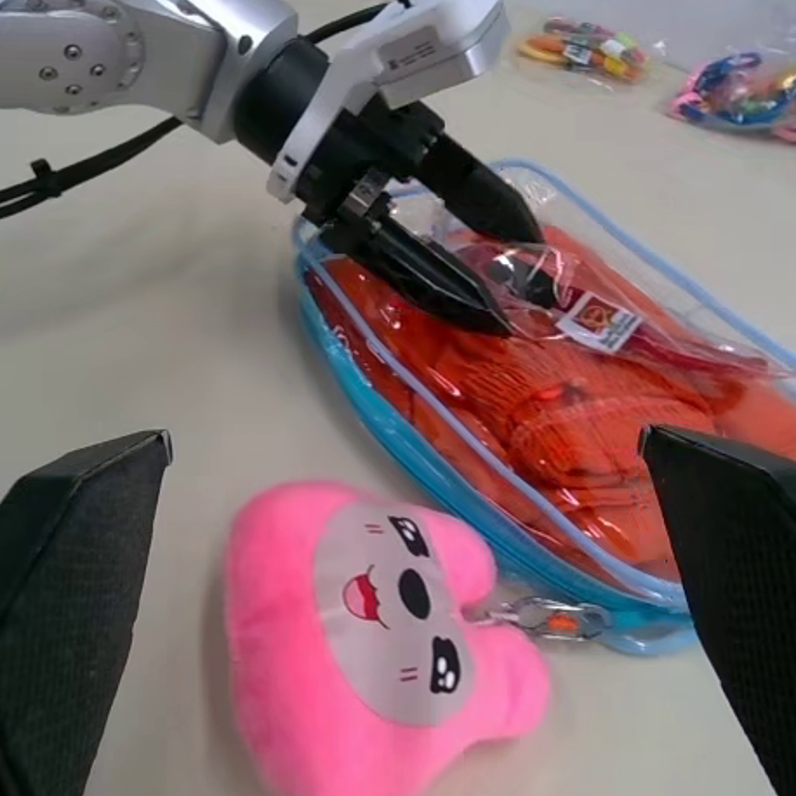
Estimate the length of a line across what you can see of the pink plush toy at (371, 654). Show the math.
Physical size ≈ 8.5 cm
Edge pixels: (288, 485), (432, 777)
Size in the image = √((432 − 288)² + (777 − 485)²) = 326 px
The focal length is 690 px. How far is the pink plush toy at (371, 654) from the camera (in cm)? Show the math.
Depth = focal length × physical size ÷ size in the image = 690 × 8.5 ÷ 326 = 18.0 cm
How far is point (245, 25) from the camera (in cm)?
24.6
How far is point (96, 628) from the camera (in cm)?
7.5
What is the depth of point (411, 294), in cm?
28.5
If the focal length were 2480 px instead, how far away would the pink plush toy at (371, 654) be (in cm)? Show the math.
Depth = focal length × physical size ÷ size in the image = 2480 × 8.5 ÷ 326 = 64.7 cm
